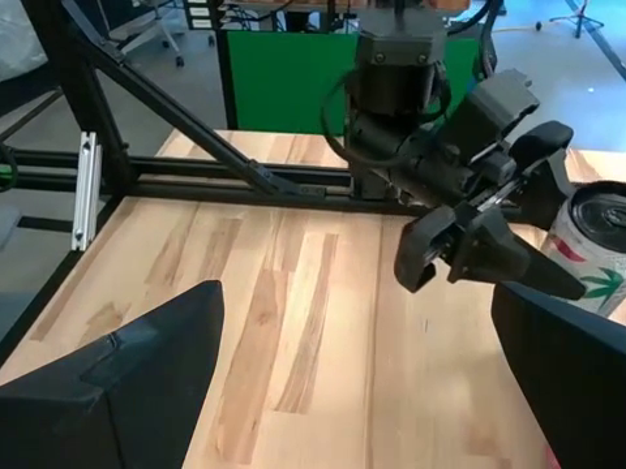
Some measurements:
Point (402, 433) appears at a camera distance of 37.5 cm.
Point (270, 287) appears at a camera distance of 50.1 cm.
Point (433, 285) appears at a camera distance of 48.9 cm.
Point (236, 25) appears at a camera distance of 158.0 cm.
Point (617, 425) appears at a camera distance of 6.6 cm.
Point (114, 338) appears at a camera distance of 7.4 cm.
Point (415, 164) has a depth from the camera of 31.1 cm.
